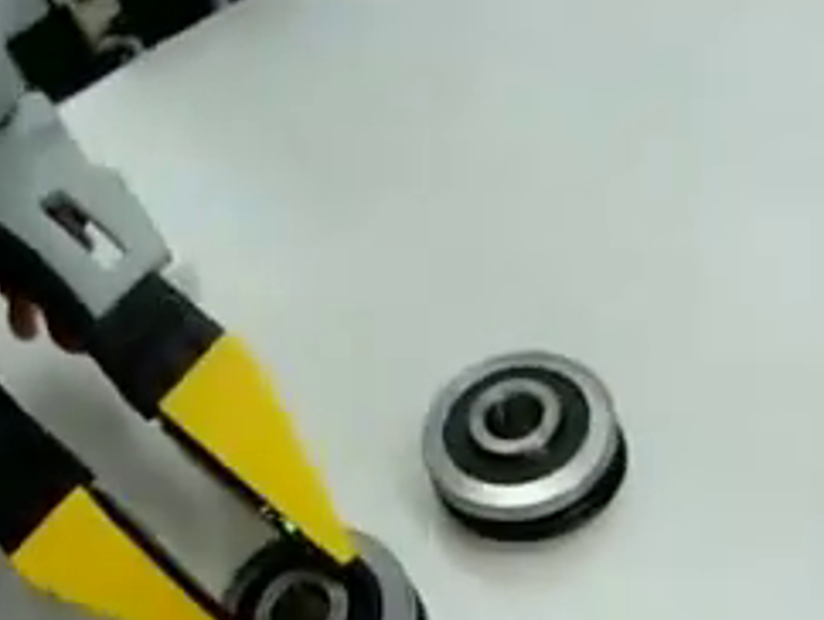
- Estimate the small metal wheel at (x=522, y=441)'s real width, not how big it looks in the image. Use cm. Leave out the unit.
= 4.0
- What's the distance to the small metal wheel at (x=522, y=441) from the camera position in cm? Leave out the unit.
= 14.2
